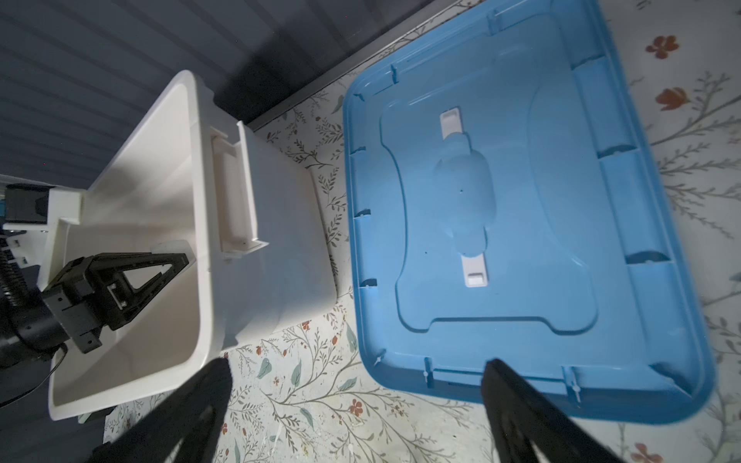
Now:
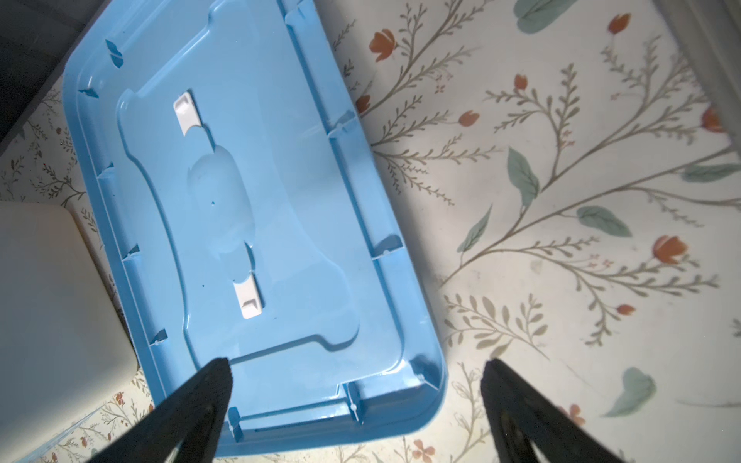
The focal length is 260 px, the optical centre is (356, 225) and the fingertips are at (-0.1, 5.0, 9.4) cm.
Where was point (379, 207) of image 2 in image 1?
[643, 224]
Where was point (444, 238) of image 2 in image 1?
[714, 265]
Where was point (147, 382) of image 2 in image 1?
[342, 317]
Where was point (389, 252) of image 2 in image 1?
[651, 262]
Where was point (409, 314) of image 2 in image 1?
[658, 322]
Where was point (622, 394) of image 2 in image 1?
out of view
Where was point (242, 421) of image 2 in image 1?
[435, 371]
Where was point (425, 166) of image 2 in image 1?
[702, 200]
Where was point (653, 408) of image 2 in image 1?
out of view
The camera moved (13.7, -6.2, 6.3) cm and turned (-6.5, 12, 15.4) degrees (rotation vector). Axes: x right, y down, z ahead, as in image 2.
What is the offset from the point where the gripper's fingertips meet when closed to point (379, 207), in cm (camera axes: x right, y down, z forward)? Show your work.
In image 1: (643, 224)
Lens distortion: small
Without the rotation = (643, 224) rotated by (6.5, -12, -15.4) degrees = (536, 139)
Shift in x = 536 - 379 = 157 px
Pixels from centre = 536 - 356 = 180 px
Depth = (focal length * move right - pixels from centre * move ahead) / shift = (260 * 13.7 - 180 * 6.3) / 157 = (3562 - 1134) / 157 = 2428 / 157 = 15.5 cm
Right of the camera = (x - centre x) * depth / focal length = (379 - 356) * 15.5 / 260 = 1.4 cm
Down from the camera = (y - centre y) * depth / focal length = (207 - 225) * 15.5 / 260 = -1.1 cm
From the fingertips = (right, down, depth) - fingertips = (1.4, -1.1, 15.5) - (-0.1, 5.0, 9.4) = (1.5, -6.1, 6.1) cm
Between the fingers? no
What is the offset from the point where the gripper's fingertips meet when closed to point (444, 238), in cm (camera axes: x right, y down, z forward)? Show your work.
In image 1: (714, 265)
Lens distortion: small
Without the rotation = (714, 265) rotated by (6.5, -12, -15.4) degrees = (587, 160)
Shift in x = 587 - 444 = 143 px
Pixels from centre = 587 - 356 = 231 px
Depth = (focal length * move right - pixels from centre * move ahead) / shift = (260 * 13.7 - 231 * 6.3) / 143 = (3562 - 1455.3) / 143 = 2106.7 / 143 = 14.7 cm
Right of the camera = (x - centre x) * depth / focal length = (444 - 356) * 14.7 / 260 = 5.0 cm
Down from the camera = (y - centre y) * depth / focal length = (238 - 225) * 14.7 / 260 = 0.7 cm
From the fingertips = (right, down, depth) - fingertips = (5.0, 0.7, 14.7) - (-0.1, 5.0, 9.4) = (5.1, -4.3, 5.3) cm
Between the fingers? no
